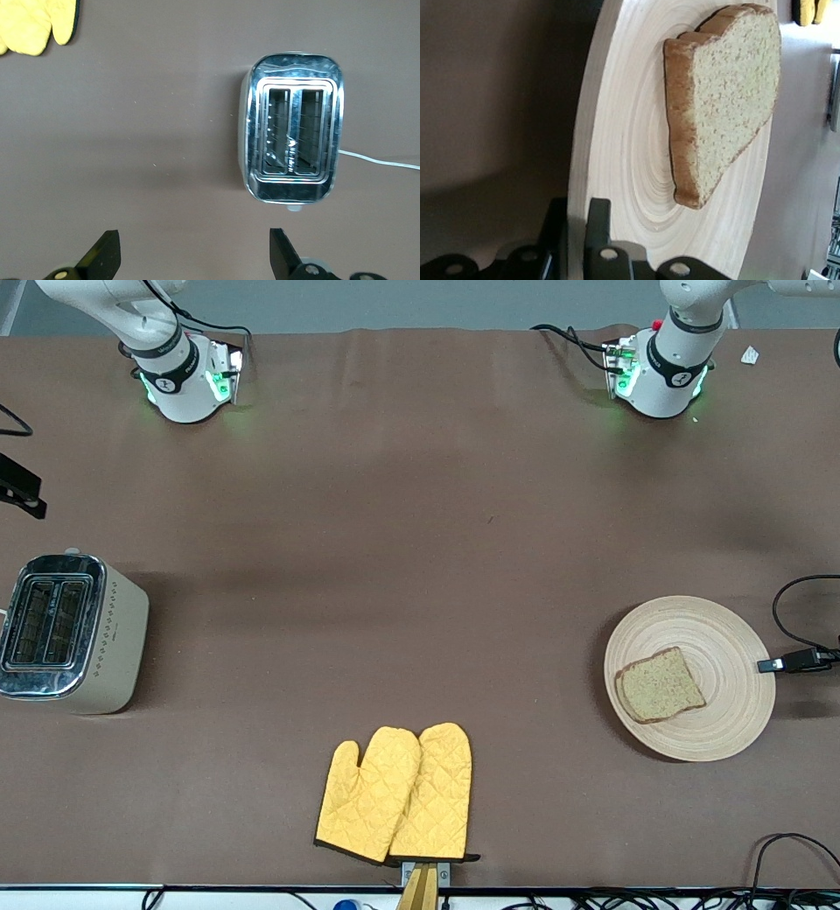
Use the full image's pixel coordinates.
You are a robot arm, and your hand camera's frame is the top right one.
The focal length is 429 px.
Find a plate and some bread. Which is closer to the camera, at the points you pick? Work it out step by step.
Plate: pixel (634, 84), depth: about 22.7 cm
Bread: pixel (723, 102), depth: about 28.8 cm
Depths: 22.7 < 28.8
Closer: plate
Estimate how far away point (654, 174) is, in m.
0.262
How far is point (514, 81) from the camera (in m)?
0.178
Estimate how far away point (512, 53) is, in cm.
17.6
